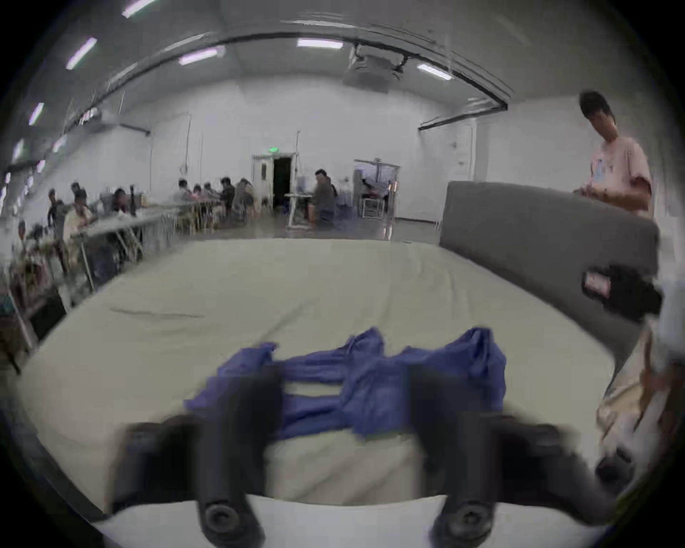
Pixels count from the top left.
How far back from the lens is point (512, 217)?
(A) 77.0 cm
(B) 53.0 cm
(A) 77.0 cm
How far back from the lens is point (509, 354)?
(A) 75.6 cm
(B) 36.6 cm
(B) 36.6 cm
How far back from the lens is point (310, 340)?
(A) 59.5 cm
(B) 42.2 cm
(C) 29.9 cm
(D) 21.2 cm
(B) 42.2 cm
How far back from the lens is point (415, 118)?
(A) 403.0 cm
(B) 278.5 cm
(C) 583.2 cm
(C) 583.2 cm
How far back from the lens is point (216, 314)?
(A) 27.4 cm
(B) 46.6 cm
(B) 46.6 cm
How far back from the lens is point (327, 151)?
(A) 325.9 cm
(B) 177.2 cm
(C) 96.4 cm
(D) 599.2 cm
(D) 599.2 cm
